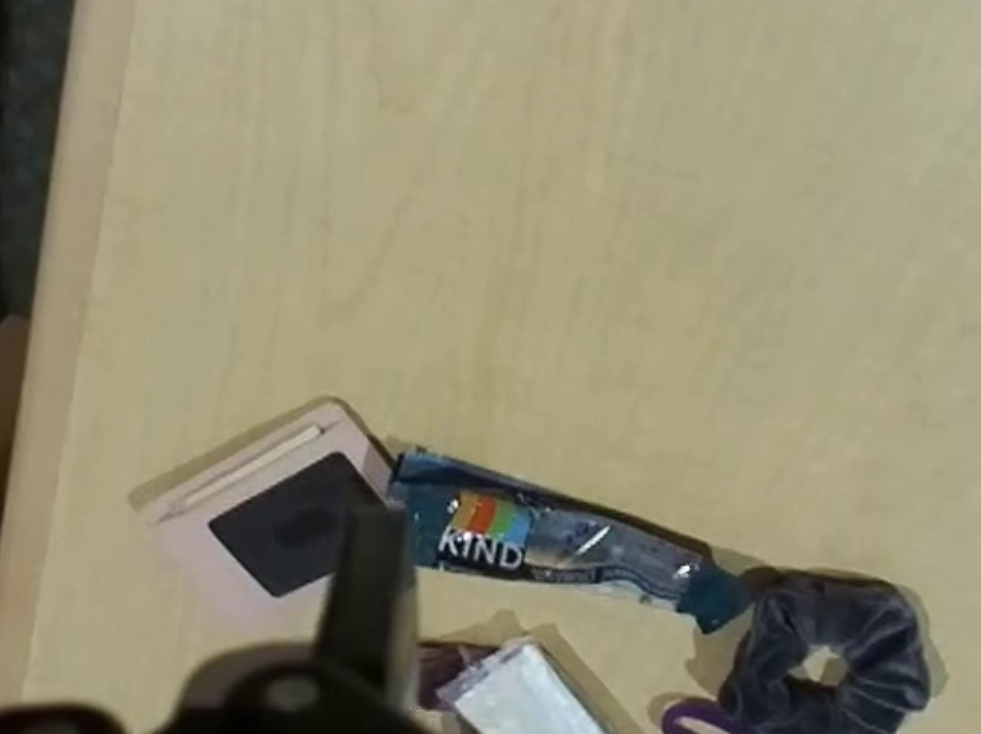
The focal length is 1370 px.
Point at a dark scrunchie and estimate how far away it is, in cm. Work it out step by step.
Location: (815, 609)
Opposite edges: (744, 636), (924, 705)
Apparent size = √((924 - 744)² + (705 - 636)²) = 193 px
Physical size ≈ 8.7 cm
Depth = focal length × physical size / apparent size = 1370 × 8.7 / 193 = 61.8 cm
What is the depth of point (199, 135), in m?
0.530
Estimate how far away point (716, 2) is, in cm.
48.5
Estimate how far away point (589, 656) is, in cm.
64.7
